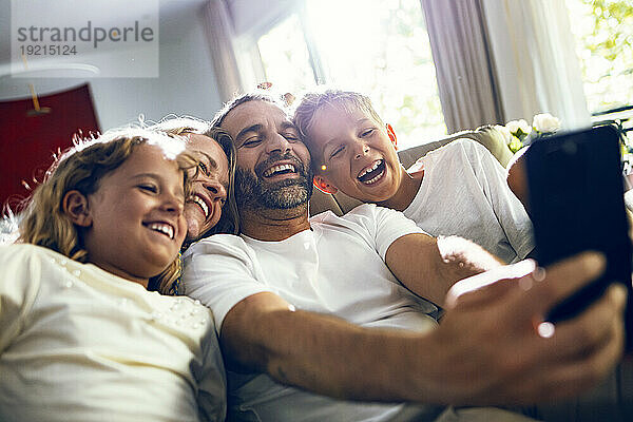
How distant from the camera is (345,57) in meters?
4.85

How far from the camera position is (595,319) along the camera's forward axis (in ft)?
1.25

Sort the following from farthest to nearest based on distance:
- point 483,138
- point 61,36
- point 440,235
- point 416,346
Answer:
point 61,36, point 483,138, point 440,235, point 416,346

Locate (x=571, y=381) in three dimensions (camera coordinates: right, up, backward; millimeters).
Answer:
(182, -122, -377)

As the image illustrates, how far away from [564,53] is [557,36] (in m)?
0.10

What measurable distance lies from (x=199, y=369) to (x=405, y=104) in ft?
13.1

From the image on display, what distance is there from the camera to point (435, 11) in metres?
3.53

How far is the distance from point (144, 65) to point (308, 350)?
655cm

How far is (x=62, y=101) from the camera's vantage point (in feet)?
18.8

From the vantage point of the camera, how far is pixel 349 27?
15.4 ft

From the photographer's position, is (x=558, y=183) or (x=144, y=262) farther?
(x=144, y=262)

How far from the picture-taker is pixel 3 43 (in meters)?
5.07

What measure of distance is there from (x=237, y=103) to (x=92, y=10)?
4.56 metres

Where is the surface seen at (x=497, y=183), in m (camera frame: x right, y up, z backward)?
(0.41, 0.06, -1.19)

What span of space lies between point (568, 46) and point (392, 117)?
1790 millimetres

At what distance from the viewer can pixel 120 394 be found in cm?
56

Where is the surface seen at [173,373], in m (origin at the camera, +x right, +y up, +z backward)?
(-0.17, -0.19, -0.63)

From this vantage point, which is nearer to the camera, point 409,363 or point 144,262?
point 409,363

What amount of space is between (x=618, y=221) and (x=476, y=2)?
123 inches

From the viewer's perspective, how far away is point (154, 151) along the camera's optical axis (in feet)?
2.45

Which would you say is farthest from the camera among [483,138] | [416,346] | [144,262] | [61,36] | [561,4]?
[61,36]

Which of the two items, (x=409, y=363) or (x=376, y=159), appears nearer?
(x=409, y=363)

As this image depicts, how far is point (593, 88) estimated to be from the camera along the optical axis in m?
3.05
